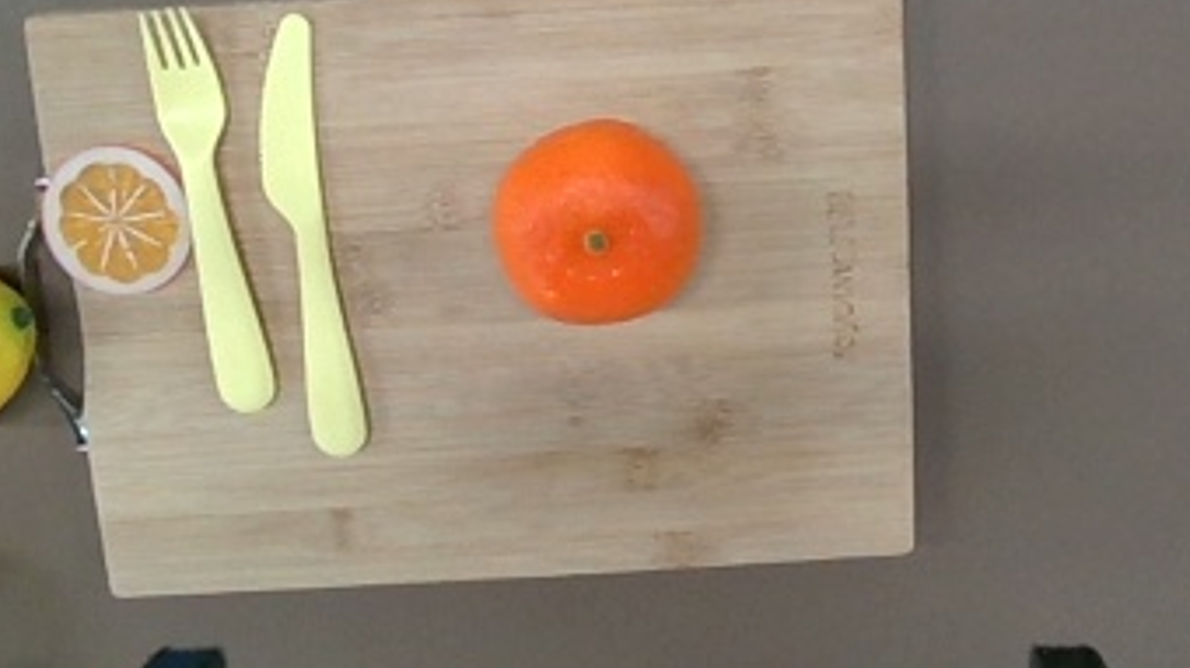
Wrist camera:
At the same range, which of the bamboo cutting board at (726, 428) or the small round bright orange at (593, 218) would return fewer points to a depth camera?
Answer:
the small round bright orange
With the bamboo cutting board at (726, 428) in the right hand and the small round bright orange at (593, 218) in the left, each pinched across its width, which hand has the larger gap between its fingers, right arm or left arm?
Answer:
right arm
